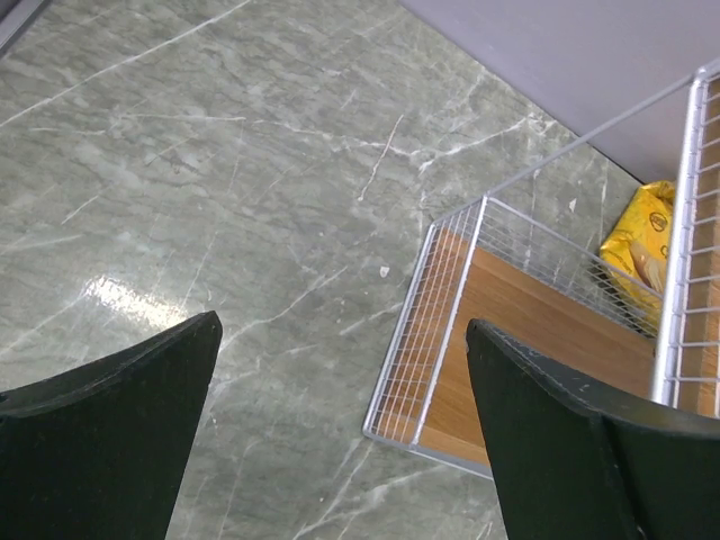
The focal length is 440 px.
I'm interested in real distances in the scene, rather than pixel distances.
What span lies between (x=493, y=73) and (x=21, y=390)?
517mm

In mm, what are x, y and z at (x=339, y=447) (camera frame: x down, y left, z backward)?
(137, 15, -346)

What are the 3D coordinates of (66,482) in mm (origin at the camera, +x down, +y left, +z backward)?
(35, 49, -74)

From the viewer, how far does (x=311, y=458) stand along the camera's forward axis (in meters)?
0.336

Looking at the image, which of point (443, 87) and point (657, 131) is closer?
point (443, 87)

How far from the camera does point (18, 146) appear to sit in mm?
303

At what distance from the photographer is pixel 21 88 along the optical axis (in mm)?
311

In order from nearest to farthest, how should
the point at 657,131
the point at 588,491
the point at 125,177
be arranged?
the point at 588,491, the point at 125,177, the point at 657,131

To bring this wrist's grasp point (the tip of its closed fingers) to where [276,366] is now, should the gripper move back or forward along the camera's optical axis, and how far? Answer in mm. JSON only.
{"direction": "forward", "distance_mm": 190}

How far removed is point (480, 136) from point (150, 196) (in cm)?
32.6

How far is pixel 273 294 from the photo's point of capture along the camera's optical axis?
0.350m

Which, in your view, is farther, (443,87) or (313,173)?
(443,87)

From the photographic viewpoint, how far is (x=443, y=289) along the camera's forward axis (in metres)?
0.389

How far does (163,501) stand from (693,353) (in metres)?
0.173

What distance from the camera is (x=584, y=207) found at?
1.637 ft

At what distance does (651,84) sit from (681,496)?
1.672 ft

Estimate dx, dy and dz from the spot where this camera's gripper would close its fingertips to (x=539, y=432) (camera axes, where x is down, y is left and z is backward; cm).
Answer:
(1.4, -4.2, 6.2)

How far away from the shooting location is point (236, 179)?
0.356 meters

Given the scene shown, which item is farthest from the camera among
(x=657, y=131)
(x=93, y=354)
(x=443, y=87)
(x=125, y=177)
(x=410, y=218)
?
(x=657, y=131)

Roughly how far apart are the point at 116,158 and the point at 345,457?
28.8cm

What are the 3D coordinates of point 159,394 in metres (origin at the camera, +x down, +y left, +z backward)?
(0.030, 0.049, -0.107)

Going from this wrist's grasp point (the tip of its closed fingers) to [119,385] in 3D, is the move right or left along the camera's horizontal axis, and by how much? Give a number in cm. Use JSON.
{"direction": "left", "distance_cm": 4.3}

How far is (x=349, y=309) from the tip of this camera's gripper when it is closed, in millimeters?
222

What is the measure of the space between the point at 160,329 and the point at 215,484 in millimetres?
117

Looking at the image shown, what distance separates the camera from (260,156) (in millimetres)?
367

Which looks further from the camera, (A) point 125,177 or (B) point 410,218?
(B) point 410,218

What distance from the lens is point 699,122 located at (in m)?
0.190
